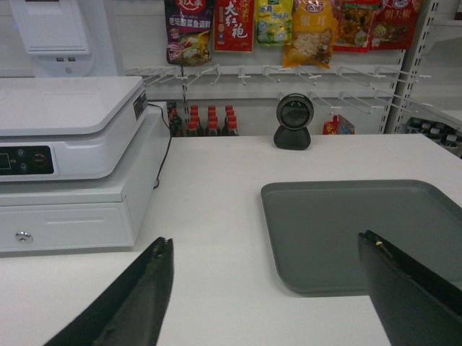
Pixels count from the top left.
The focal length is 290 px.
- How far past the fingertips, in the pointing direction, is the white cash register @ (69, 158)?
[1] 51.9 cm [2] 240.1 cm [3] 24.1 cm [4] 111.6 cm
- 3
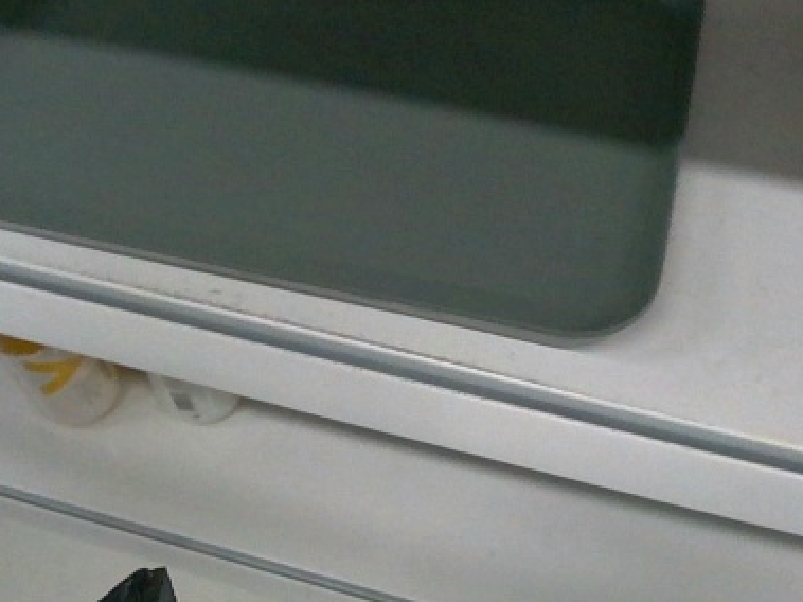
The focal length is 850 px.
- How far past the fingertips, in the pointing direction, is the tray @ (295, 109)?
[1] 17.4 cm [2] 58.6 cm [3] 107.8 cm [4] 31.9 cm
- 4
